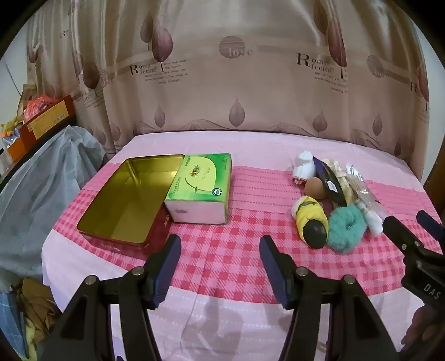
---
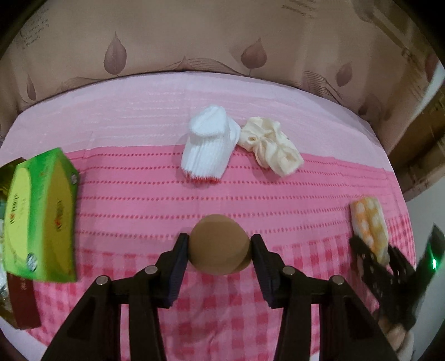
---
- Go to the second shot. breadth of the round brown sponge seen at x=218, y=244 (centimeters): 4.0
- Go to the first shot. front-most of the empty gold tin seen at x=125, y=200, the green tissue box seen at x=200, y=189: green tissue box
